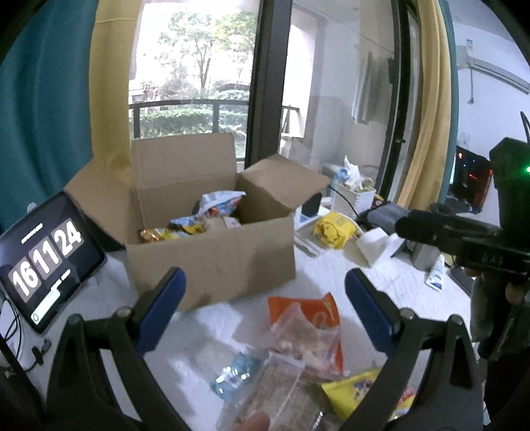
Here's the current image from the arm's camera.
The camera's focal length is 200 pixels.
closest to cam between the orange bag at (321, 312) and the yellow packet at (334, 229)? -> orange bag
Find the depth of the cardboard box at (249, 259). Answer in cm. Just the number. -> 29.7
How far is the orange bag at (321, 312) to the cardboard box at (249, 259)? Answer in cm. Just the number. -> 13.1
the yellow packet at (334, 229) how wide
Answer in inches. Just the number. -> 3.1
